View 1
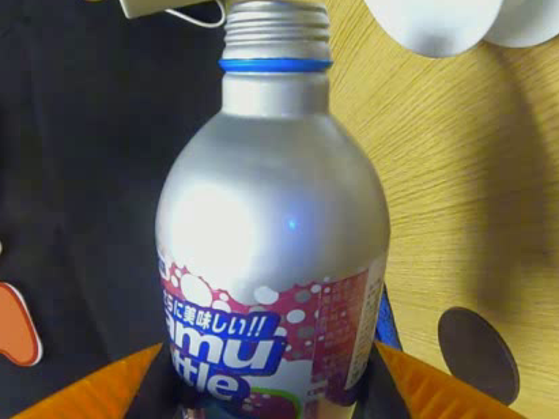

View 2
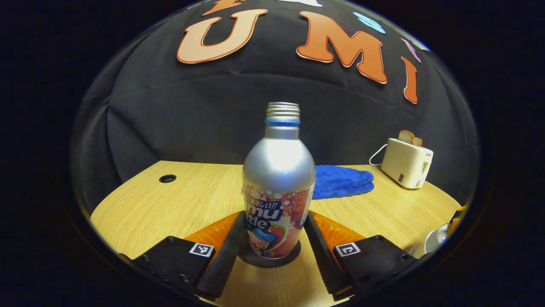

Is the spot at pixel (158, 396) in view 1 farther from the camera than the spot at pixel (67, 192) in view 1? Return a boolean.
False

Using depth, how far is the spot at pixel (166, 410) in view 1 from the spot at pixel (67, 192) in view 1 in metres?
0.455 meters.

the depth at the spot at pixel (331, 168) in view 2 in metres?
0.388 meters.

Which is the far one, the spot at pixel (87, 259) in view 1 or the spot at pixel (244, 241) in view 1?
The spot at pixel (87, 259) in view 1.

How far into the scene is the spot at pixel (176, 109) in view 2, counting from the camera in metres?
0.331 meters.

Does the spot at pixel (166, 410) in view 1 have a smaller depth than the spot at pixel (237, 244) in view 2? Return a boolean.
False

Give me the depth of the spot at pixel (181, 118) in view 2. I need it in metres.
0.348 meters.

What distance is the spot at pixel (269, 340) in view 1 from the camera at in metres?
0.095 meters.

